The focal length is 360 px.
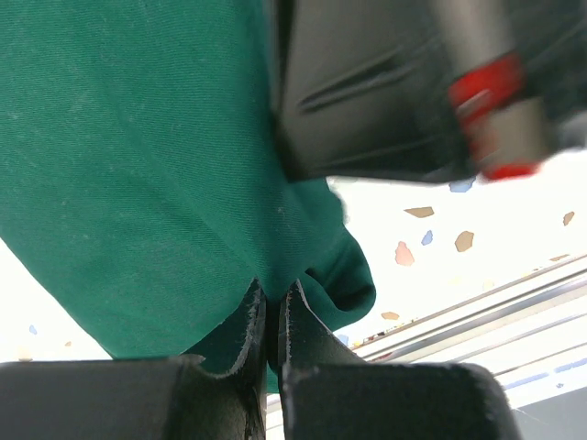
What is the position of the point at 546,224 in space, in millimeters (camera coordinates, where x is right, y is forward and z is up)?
(157, 225, -1)

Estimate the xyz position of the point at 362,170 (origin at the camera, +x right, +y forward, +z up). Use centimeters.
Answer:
(1.8, 10.4, 1.5)

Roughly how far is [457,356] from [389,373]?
28.5 centimetres

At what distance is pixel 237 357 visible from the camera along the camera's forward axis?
73 mm

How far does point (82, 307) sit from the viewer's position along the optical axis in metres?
0.20

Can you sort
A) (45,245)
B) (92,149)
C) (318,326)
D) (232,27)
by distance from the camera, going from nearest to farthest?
(318,326) → (232,27) → (92,149) → (45,245)

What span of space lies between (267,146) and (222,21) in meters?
0.04

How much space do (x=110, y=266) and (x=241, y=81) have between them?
0.13 m

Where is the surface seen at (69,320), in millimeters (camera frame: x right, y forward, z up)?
(-177, 272, -75)

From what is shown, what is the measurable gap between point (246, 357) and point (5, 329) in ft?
1.00

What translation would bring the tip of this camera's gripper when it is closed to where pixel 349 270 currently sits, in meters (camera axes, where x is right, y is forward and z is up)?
(0.034, 0.035, 0.000)

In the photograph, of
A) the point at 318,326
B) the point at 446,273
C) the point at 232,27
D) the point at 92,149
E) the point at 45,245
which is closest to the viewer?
the point at 318,326

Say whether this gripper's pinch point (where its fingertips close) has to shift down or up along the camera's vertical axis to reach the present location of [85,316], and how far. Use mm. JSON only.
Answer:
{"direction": "down", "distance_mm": 31}

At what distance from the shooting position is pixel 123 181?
0.550 ft

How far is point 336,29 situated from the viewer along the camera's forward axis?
0.09 metres

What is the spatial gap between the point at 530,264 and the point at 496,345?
0.242 feet

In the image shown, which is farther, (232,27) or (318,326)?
(232,27)

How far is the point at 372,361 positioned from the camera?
0.29 meters

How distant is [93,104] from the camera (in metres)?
0.15

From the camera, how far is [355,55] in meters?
0.09

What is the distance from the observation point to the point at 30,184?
173 millimetres

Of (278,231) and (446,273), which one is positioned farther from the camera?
(446,273)

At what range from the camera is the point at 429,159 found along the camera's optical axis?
0.09 meters

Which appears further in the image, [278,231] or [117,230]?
[117,230]

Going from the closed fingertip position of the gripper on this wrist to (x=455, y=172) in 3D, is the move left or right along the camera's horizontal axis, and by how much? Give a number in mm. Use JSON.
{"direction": "right", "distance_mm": 43}

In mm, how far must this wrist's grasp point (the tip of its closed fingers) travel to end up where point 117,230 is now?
92

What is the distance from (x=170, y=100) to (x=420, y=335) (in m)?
0.24
